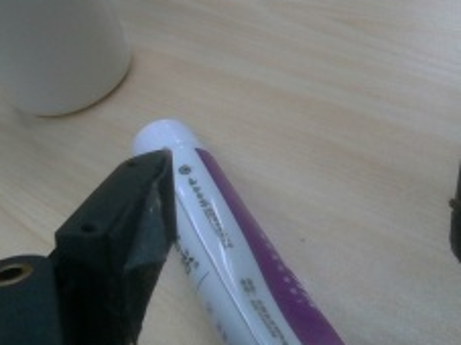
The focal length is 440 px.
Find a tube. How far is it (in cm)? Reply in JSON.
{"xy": [250, 260], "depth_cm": 13.5}
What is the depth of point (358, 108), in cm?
20.9
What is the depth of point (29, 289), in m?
0.063
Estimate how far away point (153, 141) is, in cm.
17.2
